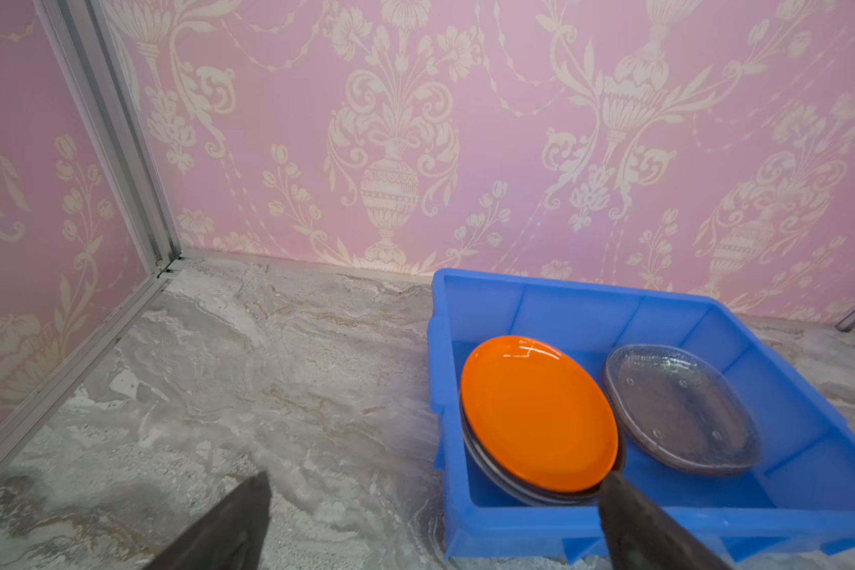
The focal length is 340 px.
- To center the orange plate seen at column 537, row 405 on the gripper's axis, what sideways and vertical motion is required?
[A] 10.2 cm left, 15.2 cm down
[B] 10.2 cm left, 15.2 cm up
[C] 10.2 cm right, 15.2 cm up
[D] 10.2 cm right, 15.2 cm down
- [D] 10.2 cm right, 15.2 cm down
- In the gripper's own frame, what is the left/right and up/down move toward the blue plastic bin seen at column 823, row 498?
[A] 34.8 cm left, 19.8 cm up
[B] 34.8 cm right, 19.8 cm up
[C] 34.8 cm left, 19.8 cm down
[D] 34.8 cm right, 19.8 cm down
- [D] 34.8 cm right, 19.8 cm down
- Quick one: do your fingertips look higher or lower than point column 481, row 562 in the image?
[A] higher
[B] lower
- [A] higher
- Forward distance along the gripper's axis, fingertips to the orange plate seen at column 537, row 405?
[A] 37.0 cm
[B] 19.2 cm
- [B] 19.2 cm
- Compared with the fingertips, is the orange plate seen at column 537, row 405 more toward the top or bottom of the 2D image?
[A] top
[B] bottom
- [A] top
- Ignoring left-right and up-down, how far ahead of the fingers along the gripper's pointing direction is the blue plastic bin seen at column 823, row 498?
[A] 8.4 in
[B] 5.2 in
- [B] 5.2 in
